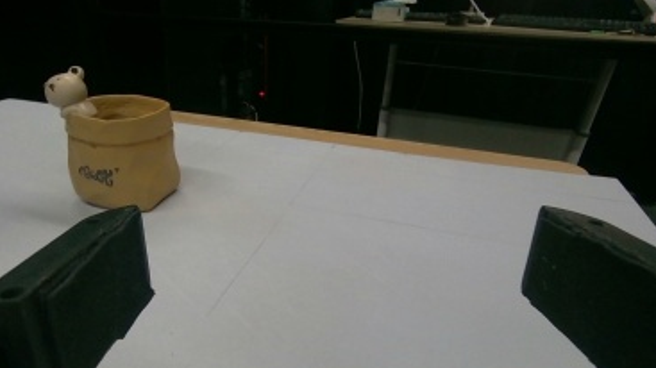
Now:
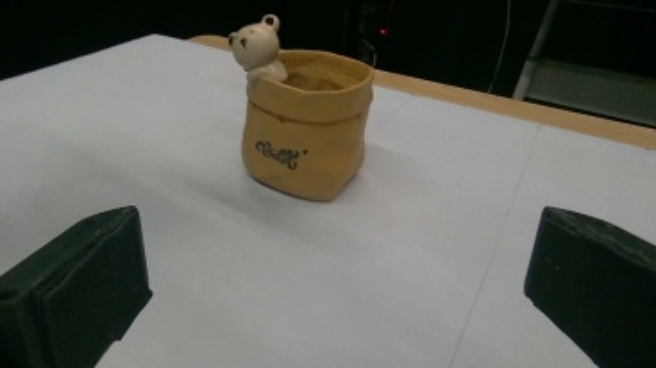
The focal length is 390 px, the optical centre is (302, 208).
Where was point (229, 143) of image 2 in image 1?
[68, 179]
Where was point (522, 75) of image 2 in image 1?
[380, 122]
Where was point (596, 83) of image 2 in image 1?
[436, 124]
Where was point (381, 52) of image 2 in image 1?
[262, 111]
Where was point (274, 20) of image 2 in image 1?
[78, 70]
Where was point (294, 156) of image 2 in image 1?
[108, 174]
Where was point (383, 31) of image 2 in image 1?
[262, 93]
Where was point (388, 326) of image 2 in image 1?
[176, 284]
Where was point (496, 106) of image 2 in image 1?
[308, 135]
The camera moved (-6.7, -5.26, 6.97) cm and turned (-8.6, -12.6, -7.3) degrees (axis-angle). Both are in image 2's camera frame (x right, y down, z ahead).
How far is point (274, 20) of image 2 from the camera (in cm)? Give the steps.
In image 1: (78, 70)
Lens distortion: small
Corrected for the turn = (78, 70) rotated by (8.6, 12.6, 7.3) degrees = (191, -6)
Disparity in x = 191 - 274 = -83 px
Pixels from centre = 191 - 302 = -111 px
Depth = (focal length · move right - pixels from centre · move ahead) / disparity = (390 · (-6.7) - (-111) · 6.97) / (-83) = (-2613 - (-773.67)) / (-83) = -1839.33 / (-83) = 22.2 cm
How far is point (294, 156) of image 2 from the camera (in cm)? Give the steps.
In image 1: (108, 174)
Lens distortion: small
Corrected for the turn = (108, 174) rotated by (8.6, 12.6, 7.3) degrees = (211, 101)
Disparity in x = 211 - 294 = -83 px
Pixels from centre = 211 - 302 = -91 px
Depth = (focal length · move right - pixels from centre · move ahead) / disparity = (390 · (-6.7) - (-91) · 6.97) / (-83) = (-2613 - (-634.27)) / (-83) = -1978.73 / (-83) = 23.8 cm
